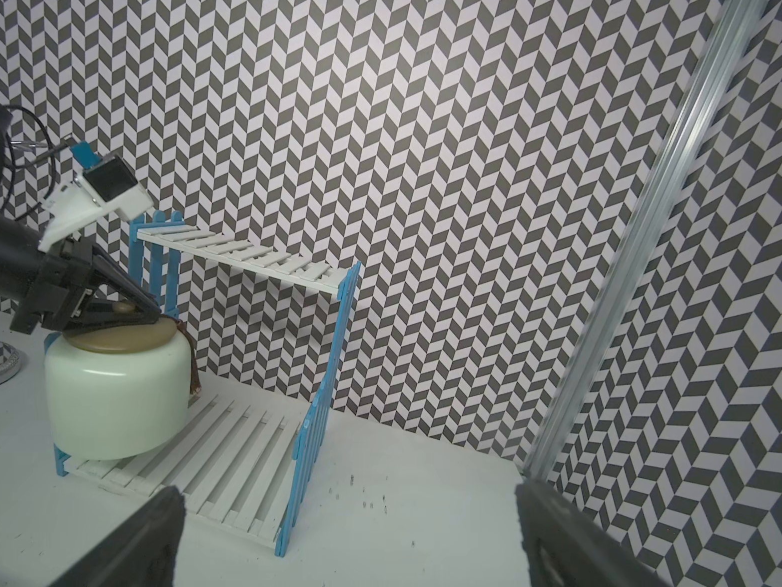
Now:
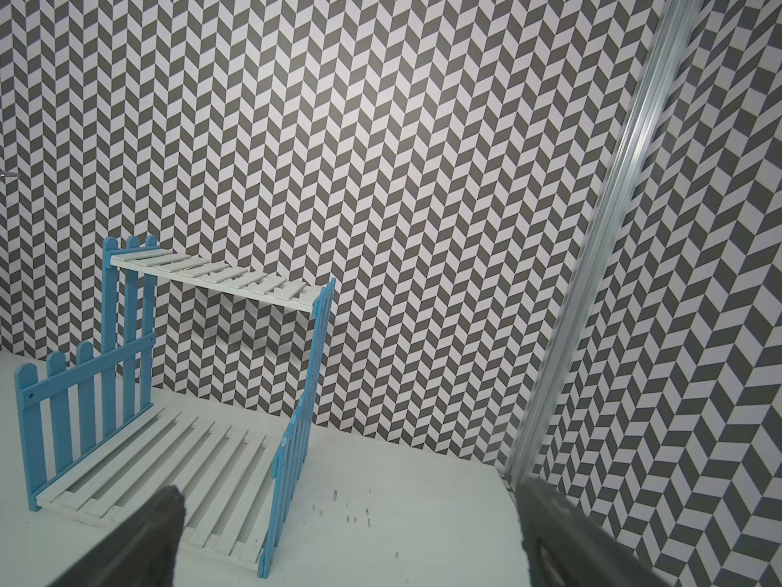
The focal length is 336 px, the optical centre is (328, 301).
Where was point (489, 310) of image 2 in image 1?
[517, 301]
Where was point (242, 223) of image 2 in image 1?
[266, 201]
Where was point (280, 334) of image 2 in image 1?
[300, 317]
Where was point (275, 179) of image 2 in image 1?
[301, 158]
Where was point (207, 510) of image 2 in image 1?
[226, 486]
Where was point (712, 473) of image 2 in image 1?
[759, 484]
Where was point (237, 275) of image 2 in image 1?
[260, 254]
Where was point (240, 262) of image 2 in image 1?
[263, 241]
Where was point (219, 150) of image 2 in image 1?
[245, 125]
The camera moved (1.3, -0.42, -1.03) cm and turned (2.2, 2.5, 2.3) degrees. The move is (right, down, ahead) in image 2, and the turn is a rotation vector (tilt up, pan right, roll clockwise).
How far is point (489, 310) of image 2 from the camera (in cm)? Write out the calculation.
In image 1: (517, 301)
Lens distortion: small
Corrected for the turn = (517, 301) rotated by (-2.2, -2.5, -2.3) degrees = (498, 307)
Shift in x = 498 - 489 = 9 px, too small to triangulate
Depth ~ 60.5 cm
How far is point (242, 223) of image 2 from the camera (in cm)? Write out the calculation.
In image 1: (266, 201)
Lens distortion: small
Corrected for the turn = (266, 201) rotated by (-2.2, -2.5, -2.3) degrees = (248, 217)
Shift in x = 248 - 242 = 6 px, too small to triangulate
Depth ~ 60.5 cm
